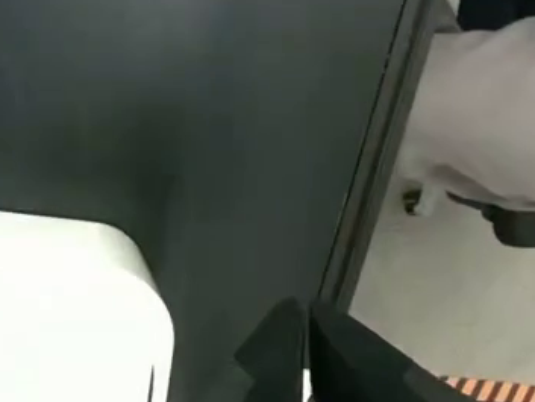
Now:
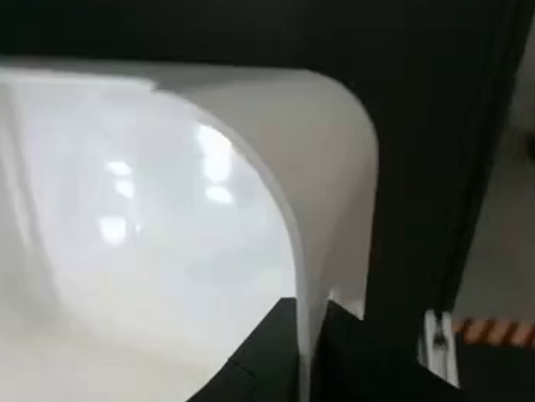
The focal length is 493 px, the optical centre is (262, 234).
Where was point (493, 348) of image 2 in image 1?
hidden
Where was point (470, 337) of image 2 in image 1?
hidden
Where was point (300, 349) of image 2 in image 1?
on the gripper
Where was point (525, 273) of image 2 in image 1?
[403, 326]
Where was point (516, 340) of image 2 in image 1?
hidden
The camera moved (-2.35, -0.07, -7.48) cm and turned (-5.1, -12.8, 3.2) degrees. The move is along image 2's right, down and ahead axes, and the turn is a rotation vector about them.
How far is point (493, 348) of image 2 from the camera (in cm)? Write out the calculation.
Match in image 1: hidden, so can't triangulate
Estimated depth ≈ 123.0 cm
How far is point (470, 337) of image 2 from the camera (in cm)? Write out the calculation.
Match in image 1: hidden, so can't triangulate
Estimated depth ≈ 122.2 cm
